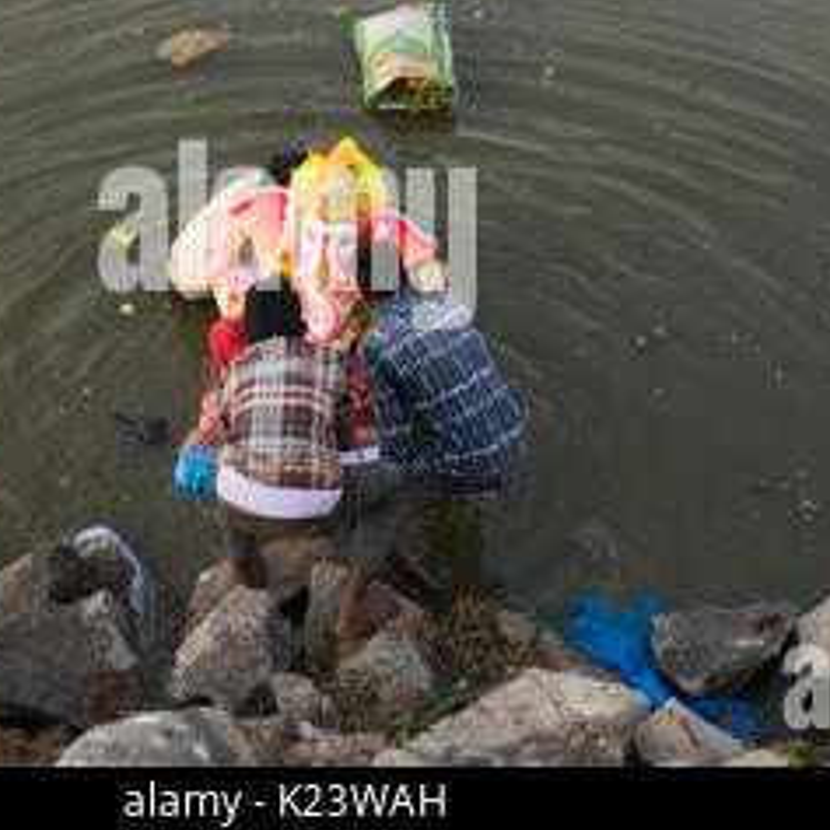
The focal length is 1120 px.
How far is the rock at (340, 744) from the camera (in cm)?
372.9
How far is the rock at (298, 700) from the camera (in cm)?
416.2
